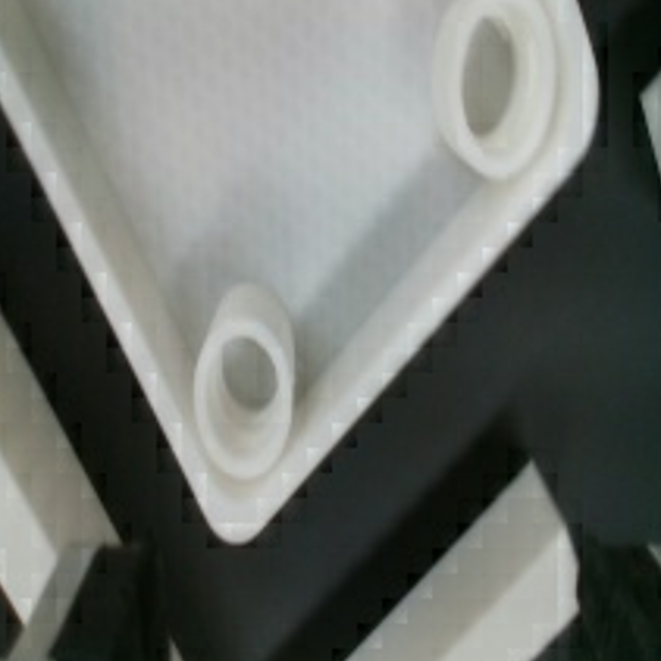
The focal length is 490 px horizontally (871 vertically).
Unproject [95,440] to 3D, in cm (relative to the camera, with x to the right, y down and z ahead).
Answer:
(-9.3, 2.4, 19.8)

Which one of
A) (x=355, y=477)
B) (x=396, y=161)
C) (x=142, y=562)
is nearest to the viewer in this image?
(x=142, y=562)

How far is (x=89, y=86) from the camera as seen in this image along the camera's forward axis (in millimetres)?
175

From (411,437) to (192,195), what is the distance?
101mm

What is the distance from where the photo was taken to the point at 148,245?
185 mm

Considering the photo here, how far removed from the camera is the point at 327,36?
0.573 feet

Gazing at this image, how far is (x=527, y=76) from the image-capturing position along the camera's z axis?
16.2 cm

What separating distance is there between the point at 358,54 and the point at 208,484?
10.2 cm

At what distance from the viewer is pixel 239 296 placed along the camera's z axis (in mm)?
183

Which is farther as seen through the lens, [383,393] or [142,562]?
[383,393]

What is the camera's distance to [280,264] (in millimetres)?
188

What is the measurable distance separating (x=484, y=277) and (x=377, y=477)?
0.06 meters

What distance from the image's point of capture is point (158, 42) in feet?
0.57

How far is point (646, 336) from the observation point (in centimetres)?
20.0

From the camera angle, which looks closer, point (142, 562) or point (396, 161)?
point (142, 562)

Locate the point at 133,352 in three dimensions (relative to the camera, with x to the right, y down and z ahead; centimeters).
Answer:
(-6.6, 0.4, 16.8)

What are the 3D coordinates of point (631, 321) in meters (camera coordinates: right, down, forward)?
(0.121, -0.002, 0.199)

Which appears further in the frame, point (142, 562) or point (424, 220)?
point (424, 220)

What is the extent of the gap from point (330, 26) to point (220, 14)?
1.51 inches

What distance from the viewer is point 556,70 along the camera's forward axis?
155mm

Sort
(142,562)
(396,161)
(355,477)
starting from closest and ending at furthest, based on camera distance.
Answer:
(142,562)
(396,161)
(355,477)

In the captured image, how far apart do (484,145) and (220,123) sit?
9.2cm

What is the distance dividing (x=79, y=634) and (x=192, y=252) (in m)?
0.13
